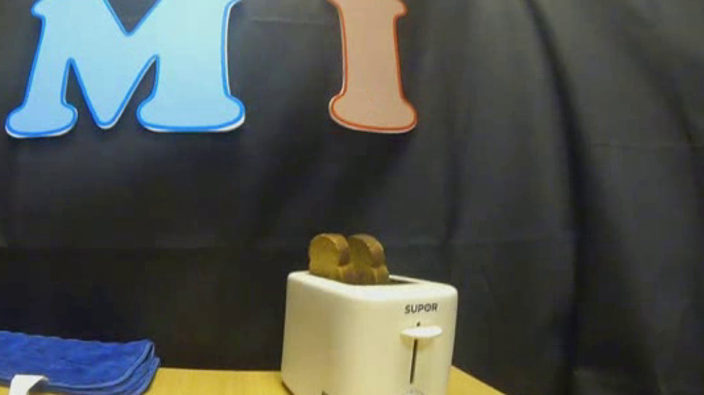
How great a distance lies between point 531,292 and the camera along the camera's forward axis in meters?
0.608

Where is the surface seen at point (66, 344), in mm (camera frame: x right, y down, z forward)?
(-386, 232, 446)

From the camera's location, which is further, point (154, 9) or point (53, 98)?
point (154, 9)

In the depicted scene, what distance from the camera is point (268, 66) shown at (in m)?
0.591

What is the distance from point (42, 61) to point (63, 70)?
45 mm

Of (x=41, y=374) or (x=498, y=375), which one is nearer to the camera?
(x=41, y=374)

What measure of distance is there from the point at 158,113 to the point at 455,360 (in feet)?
2.032

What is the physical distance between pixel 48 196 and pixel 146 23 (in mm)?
339

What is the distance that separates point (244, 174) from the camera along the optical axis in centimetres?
56.0

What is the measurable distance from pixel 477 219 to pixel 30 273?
690 mm

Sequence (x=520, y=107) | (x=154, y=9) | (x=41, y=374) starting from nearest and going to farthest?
(x=41, y=374) < (x=154, y=9) < (x=520, y=107)

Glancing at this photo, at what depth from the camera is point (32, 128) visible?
45.5 centimetres

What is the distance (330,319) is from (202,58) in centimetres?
44.7

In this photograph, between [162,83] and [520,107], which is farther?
[520,107]

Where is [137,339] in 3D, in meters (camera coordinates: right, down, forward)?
(-0.295, 0.229, 0.503)

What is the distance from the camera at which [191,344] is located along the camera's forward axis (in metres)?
0.528

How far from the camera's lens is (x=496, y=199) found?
659 mm

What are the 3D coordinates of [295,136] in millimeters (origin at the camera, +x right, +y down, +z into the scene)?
(-77, -100, 591)

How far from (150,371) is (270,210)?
0.302 m

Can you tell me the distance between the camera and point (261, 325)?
56.1 cm

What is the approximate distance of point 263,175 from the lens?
56.9 centimetres

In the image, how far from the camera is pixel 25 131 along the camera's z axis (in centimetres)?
45.1

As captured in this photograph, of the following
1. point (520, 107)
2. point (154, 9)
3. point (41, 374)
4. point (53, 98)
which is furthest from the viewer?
point (520, 107)
